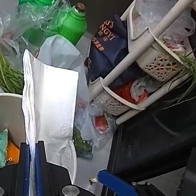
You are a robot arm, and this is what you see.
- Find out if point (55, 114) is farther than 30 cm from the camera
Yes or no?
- No.
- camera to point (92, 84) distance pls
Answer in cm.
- Point (92, 84) sits about 90.7 cm away.
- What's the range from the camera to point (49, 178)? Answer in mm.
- About 90 mm from the camera.
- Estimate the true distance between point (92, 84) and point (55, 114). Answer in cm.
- Best guess: 76.1 cm.
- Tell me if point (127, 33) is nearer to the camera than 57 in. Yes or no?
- Yes.
